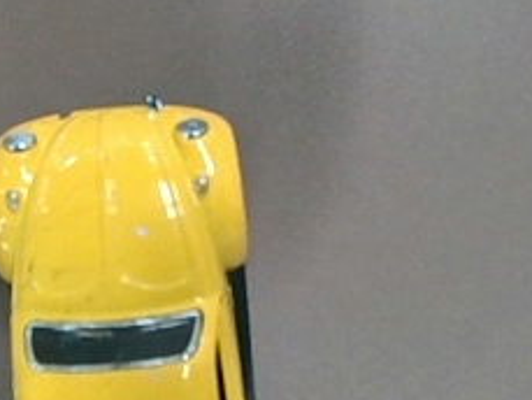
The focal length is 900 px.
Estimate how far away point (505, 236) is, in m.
0.191
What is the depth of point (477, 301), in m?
0.192
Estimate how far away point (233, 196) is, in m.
0.155
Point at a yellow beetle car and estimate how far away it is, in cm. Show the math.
Pixel: (117, 222)
Edges: (16, 396), (249, 367)
Size in pixels = sqrt((249 - 16)^2 + (396 - 367)^2) = 235 px
True size: about 4.0 cm
Distance from the camera = focal length * true size / size in pixels = 900 * 4.0 / 235 = 15.3 cm
